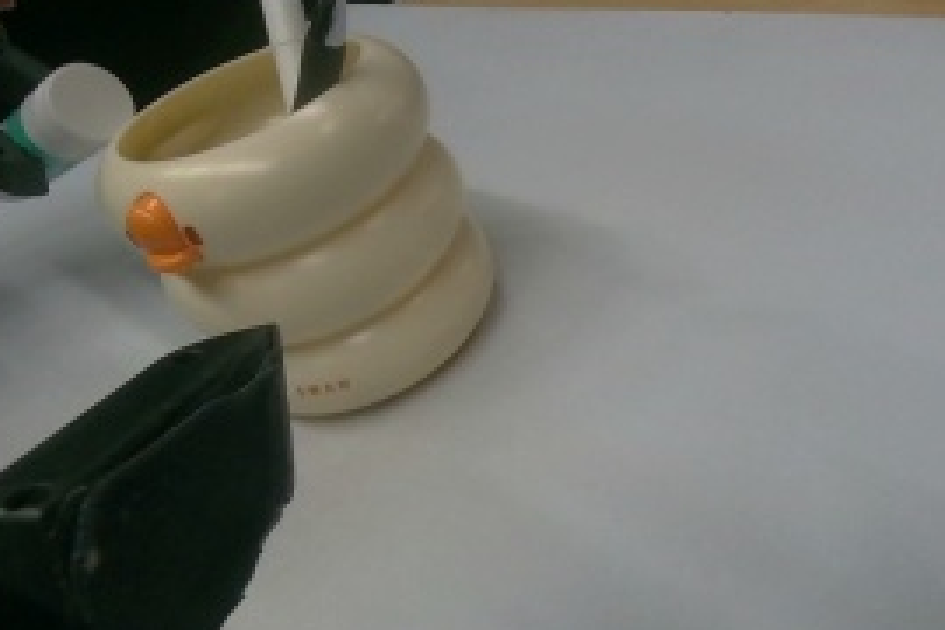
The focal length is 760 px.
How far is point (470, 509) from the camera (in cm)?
21.4
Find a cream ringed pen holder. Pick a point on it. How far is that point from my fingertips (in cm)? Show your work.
Where the fingertips would meet: pixel (640, 358), depth ≈ 11.2 cm
Cream ringed pen holder: pixel (295, 218), depth ≈ 20.3 cm
Ahead = object depth − fingertip depth = 20.3 − 11.2 = 9.1 cm
Right of the fingertips ≈ -8.5 cm
Down from the fingertips ≈ -3.2 cm
Total distance = √(ahead² + right² + down²) = √(9.1² + (-8.5)² + (-3.2)²) = 12.9 cm
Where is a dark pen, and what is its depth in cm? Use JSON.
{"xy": [320, 68], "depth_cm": 20.9}
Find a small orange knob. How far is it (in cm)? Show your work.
Location: (166, 243)
Opposite edges: (129, 206), (191, 268)
Size in pixels = √((191 − 129)² + (268 − 206)²) = 88 px
Actual size ≈ 2.2 cm
Depth = focal length × actual size ÷ size in pixels = 760 × 2.2 ÷ 88 = 19.0 cm
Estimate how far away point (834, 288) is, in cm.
24.3
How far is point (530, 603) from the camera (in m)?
0.188
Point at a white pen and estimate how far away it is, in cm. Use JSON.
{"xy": [285, 15], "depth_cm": 24.3}
